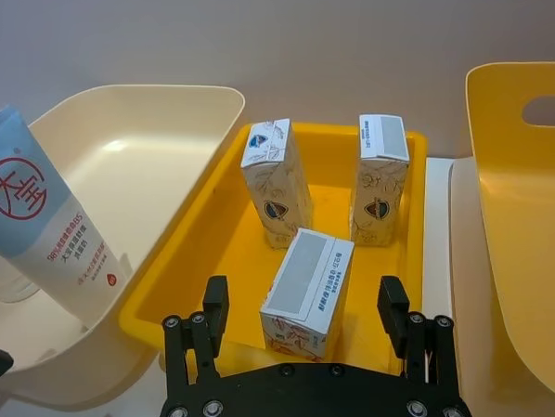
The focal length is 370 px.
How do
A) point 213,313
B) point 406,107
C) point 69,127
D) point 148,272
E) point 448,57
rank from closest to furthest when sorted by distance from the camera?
point 213,313 < point 148,272 < point 448,57 < point 406,107 < point 69,127

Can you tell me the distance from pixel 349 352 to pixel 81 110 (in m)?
0.441

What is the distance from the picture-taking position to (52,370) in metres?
0.210

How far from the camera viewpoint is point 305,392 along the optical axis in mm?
111

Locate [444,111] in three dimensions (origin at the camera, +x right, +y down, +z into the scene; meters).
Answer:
(0.176, -0.102, 0.384)

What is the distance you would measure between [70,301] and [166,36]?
0.304m

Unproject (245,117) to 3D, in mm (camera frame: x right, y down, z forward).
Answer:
(-35, -99, 399)

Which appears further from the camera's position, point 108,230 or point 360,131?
point 108,230

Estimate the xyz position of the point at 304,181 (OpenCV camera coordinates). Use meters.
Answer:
(0.026, -0.025, 0.346)

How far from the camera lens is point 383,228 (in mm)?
308

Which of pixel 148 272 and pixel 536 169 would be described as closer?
pixel 148 272

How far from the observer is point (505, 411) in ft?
0.558

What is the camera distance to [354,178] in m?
0.311

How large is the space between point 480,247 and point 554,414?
0.085 m

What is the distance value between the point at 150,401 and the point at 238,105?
30.8 cm

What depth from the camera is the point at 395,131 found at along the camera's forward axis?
28.3 cm

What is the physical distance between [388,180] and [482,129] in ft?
0.495

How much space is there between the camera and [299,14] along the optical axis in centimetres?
35.8

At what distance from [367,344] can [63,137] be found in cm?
43.2

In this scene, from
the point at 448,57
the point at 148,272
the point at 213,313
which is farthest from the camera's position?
the point at 448,57

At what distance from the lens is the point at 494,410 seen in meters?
0.182

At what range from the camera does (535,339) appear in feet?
0.867

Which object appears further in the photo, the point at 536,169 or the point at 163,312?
the point at 536,169
